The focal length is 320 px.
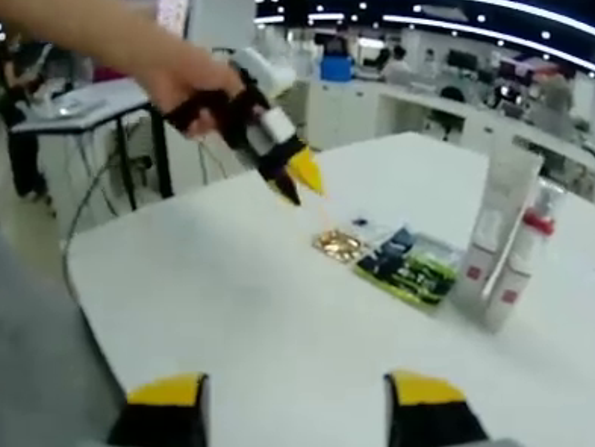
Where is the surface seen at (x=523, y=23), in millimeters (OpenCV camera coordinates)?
(4015, -3637, 3725)

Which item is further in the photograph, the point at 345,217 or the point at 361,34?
the point at 361,34

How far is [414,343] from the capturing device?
0.907 feet

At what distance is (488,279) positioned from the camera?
0.932 feet

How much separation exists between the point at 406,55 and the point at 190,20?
550.4 cm

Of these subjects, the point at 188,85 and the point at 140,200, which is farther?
the point at 140,200

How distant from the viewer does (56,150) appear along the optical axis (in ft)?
4.362

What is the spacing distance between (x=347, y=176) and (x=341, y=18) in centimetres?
565.5

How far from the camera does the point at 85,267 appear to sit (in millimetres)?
342

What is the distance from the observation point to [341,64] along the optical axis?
114.00 inches

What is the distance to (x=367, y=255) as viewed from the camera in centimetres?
39.6

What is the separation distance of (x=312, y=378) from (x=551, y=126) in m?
3.561

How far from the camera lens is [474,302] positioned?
0.297 meters

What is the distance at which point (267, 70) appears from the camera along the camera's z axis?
12.00 inches

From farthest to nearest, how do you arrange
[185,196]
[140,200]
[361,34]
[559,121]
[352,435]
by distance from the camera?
1. [361,34]
2. [559,121]
3. [140,200]
4. [185,196]
5. [352,435]

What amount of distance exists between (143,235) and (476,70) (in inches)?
228.24

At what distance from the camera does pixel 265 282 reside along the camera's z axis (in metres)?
0.348

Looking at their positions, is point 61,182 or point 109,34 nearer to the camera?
point 109,34

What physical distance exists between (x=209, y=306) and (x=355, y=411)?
0.176 meters

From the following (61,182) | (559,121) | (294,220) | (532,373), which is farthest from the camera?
(559,121)

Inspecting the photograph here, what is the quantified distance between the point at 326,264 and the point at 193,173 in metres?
1.926

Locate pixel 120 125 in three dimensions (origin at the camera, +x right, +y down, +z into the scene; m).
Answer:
(-0.873, -0.494, 1.341)

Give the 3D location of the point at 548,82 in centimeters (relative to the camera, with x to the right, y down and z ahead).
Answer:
(269.4, -155.2, 235.4)
